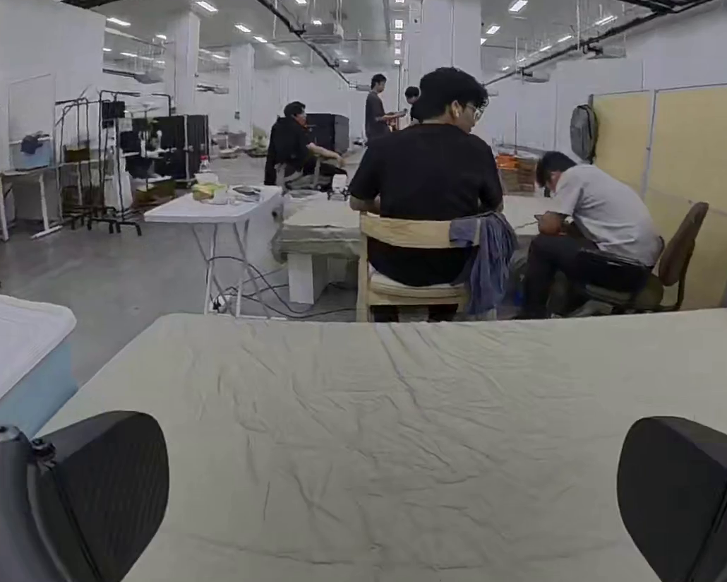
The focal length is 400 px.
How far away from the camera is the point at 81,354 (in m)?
1.760

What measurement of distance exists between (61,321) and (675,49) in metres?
9.089

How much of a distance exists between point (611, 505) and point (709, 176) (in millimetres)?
1939

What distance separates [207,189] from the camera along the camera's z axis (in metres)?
1.572

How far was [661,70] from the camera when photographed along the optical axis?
221.71 inches

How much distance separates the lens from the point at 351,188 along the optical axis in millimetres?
1408

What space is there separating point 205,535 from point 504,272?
4.058 ft

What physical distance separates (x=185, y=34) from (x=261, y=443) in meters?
7.902

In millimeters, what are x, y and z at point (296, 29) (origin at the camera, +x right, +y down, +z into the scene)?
(-1402, -4938, 6514)

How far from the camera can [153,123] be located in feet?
17.942

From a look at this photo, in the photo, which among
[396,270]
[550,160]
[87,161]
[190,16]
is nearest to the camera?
[396,270]

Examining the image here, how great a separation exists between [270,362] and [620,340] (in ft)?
3.011

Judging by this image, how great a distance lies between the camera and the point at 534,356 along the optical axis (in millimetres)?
935

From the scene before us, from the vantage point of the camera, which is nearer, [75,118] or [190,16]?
[75,118]

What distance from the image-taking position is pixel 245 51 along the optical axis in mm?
6627

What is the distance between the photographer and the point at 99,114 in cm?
456.8

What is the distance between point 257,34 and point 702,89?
775.2cm

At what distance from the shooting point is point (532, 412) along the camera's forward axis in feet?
2.459

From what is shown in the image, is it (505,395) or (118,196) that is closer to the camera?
(505,395)

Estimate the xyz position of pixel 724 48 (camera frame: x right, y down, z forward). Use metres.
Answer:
(5.892, -3.661, 3.830)

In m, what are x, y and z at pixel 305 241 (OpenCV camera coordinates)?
(-0.308, -0.260, 2.117)

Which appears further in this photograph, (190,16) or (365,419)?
(190,16)

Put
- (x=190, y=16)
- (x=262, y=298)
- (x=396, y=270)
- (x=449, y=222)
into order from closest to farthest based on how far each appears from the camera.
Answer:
1. (x=449, y=222)
2. (x=396, y=270)
3. (x=262, y=298)
4. (x=190, y=16)
